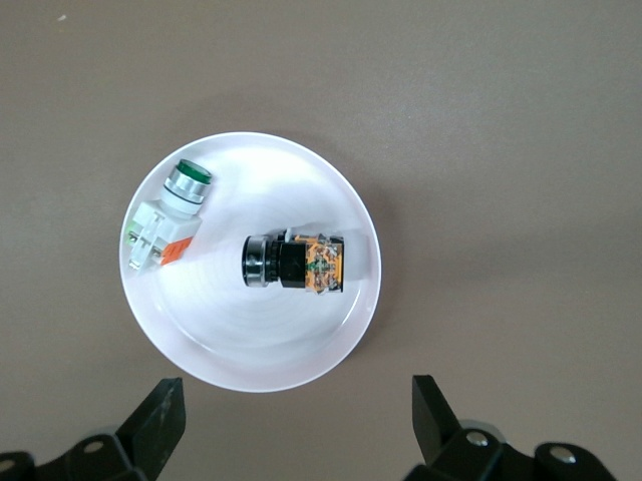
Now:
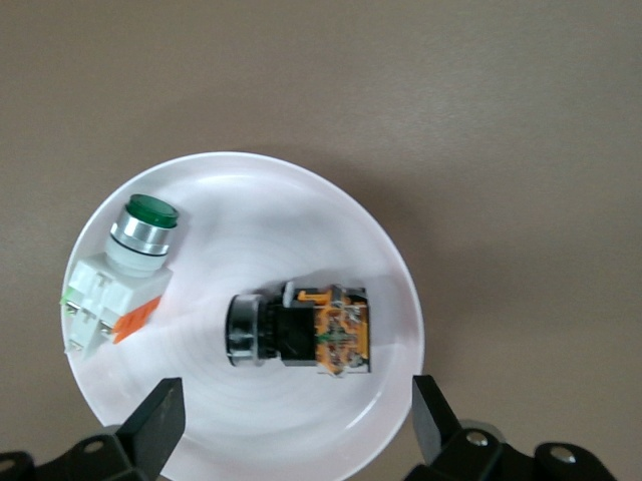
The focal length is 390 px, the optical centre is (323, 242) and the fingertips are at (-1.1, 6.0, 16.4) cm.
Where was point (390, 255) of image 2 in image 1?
[363, 215]
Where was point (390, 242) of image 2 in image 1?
[364, 205]
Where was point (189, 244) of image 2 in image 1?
[216, 199]
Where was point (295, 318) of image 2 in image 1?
[292, 250]
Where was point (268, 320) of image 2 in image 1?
[273, 252]
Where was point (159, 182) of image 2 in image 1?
[199, 152]
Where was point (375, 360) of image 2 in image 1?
[347, 290]
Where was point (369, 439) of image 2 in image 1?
[338, 349]
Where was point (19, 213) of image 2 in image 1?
[87, 171]
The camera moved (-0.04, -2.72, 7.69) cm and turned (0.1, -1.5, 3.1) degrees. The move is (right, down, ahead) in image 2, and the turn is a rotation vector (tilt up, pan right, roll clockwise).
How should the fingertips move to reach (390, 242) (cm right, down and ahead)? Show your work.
Match in image 1: (364, 205)
Lens distortion: small
Without the rotation = (364, 205) rotated by (-0.1, 1.5, -3.1) degrees = (372, 203)
Shift in y = 203 − 242 = -39 px
Pixels from centre = 203 − 242 = -39 px
Depth = (focal length × move down − pixels from centre × move ahead) ÷ shift = (390 × (-2.72) − (-39) × 7.69) ÷ (-39) = (-1060.8 − (-299.91)) ÷ (-39) = -760.89 ÷ (-39) = 19.5 cm
Right of the camera = (x − centre x) × depth ÷ focal length = (390 − 323) × 19.5 ÷ 390 = 3.4 cm
Down from the camera = (y − centre y) × depth ÷ focal length = (242 − 242) × 19.5 ÷ 390 = 0.0 cm
Offset = (right, down, depth) − fingertips = (3.4, 0.0, 19.5) − (-1.1, 6.0, 16.4) = (4.5, -6.0, 3.1) cm
Between the fingers? no
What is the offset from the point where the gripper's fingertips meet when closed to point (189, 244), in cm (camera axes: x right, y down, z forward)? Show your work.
Match in image 1: (216, 199)
Lens distortion: small
Without the rotation = (216, 199) rotated by (-0.1, 1.5, -3.1) degrees = (225, 206)
Shift in y = 206 − 244 = -38 px
Pixels from centre = 206 − 242 = -36 px
Depth = (focal length × move down − pixels from centre × move ahead) ÷ shift = (390 × (-2.72) − (-36) × 7.69) ÷ (-38) = (-1060.8 − (-276.84)) ÷ (-38) = -783.96 ÷ (-38) = 20.6 cm
Right of the camera = (x − centre x) × depth ÷ focal length = (189 − 323) × 20.6 ÷ 390 = -7.1 cm
Down from the camera = (y − centre y) × depth ÷ focal length = (244 − 242) × 20.6 ÷ 390 = 0.1 cm
Offset = (right, down, depth) − fingertips = (-7.1, 0.1, 20.6) − (-1.1, 6.0, 16.4) = (-6.0, -5.9, 4.2) cm
Between the fingers? no
